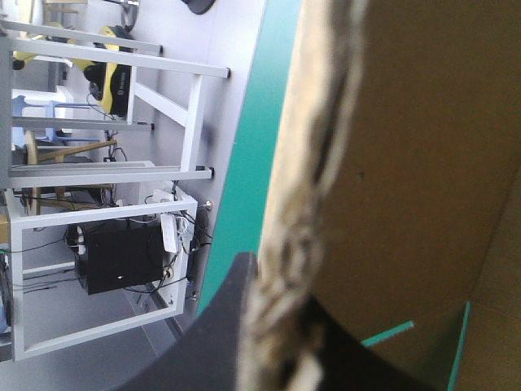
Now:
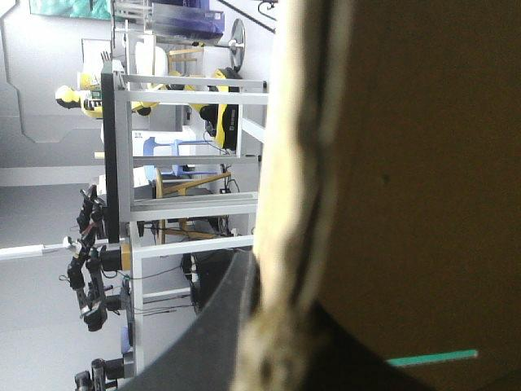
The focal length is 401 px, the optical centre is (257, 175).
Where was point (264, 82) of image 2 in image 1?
[160, 47]
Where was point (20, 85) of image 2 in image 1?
out of view
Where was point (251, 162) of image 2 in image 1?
[143, 130]
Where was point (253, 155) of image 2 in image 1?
[146, 122]
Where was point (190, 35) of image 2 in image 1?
out of view
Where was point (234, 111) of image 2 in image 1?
[125, 73]
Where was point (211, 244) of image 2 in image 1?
[100, 214]
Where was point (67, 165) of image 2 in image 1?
out of view
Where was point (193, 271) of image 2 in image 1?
[80, 243]
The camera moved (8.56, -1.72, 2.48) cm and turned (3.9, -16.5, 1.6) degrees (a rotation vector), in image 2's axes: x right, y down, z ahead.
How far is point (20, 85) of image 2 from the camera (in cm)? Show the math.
Same point in image 1: out of view, so can't triangulate
Depth by eye ≈ 483.7 cm
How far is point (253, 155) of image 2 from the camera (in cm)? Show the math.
Same point in image 1: (146, 122)
Lens distortion: small
Corrected for the turn = (146, 122) rotated by (-3.9, 16.5, -1.6) degrees = (264, 153)
Shift in x = 264 - 253 = 11 px
Pixels from centre = 264 - 257 = 7 px
Depth = (focal length × move right - pixels from centre × move ahead) / shift = (401 × 8.56 - 7 × 2.48) / 11 = (3432.56 - 17.36) / 11 = 3415.2 / 11 = 310.5 cm
